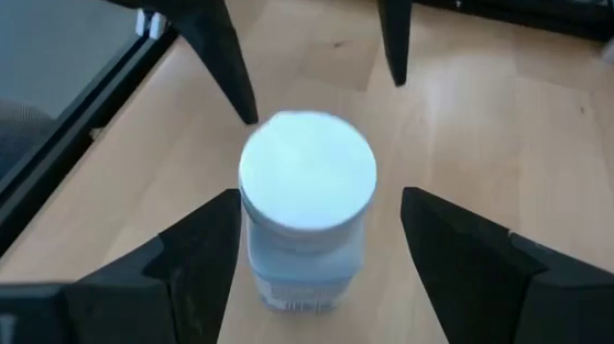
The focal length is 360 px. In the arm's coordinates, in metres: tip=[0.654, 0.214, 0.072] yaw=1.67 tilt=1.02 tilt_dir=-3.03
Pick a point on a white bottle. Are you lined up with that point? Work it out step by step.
White bottle: pixel (305, 207)
Spot straight below the gripper: (328, 206)
Gap right in the image ≈ -0.007 m
Gap up in the image ≈ -0.006 m
Image right, in the arm's axes = (cos(yaw), sin(yaw)) = (cos(1.67), sin(1.67)) = (-0.099, 0.995)
Image up, in the arm's axes = (-sin(yaw), cos(yaw)) = (-0.995, -0.099)
Move = gap right · image right + gap up · image up = -0.007 · (-0.099, 0.995) + (-0.006) · (-0.995, -0.099) = (0.007, -0.006) m
Goal = tip + move = (0.654, 0.214) + (0.007, -0.006) = (0.661, 0.208) m
Length of the move = √(0.007² + (-0.006)²) = 0.009 m
Lined up (within 0.02 m)? 0.009 < 0.02, so yes
